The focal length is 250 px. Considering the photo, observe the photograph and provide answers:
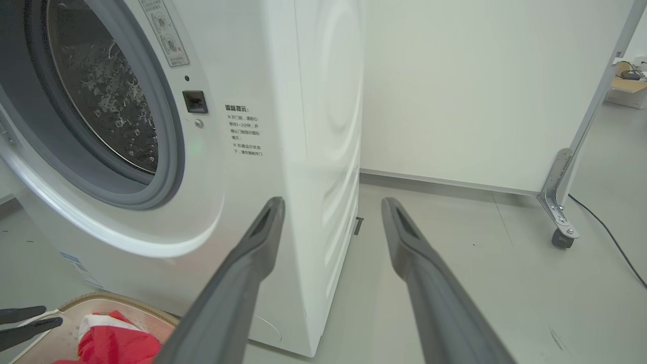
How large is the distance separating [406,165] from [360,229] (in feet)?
0.925

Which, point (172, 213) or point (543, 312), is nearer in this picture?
point (172, 213)

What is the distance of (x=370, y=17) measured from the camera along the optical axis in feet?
2.104

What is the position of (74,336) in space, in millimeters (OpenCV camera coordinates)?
(-423, 265, 395)

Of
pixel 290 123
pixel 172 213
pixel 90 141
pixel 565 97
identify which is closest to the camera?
pixel 290 123

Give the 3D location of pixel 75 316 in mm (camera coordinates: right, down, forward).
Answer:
(-416, 228, 395)

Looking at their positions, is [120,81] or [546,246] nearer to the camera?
[120,81]

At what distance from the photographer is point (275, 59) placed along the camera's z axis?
18.0 centimetres

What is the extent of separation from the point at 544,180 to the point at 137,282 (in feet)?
3.489

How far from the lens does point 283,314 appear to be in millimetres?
361

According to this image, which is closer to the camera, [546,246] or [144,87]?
[144,87]

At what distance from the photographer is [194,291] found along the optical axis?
1.306ft

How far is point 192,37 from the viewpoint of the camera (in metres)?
0.181

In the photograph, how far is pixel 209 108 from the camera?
9.08 inches

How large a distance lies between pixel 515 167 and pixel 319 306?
0.716 m

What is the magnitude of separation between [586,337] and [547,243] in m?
0.279

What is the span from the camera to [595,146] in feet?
3.818

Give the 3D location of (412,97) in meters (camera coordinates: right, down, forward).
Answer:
(0.260, -0.242, 0.716)

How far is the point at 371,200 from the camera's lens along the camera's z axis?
0.854 meters

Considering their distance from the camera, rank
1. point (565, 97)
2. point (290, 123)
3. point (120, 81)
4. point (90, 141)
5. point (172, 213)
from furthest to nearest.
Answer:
point (565, 97), point (120, 81), point (90, 141), point (172, 213), point (290, 123)

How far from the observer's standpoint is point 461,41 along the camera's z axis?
0.608m

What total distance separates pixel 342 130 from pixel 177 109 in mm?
248

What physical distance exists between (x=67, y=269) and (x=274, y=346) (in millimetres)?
615
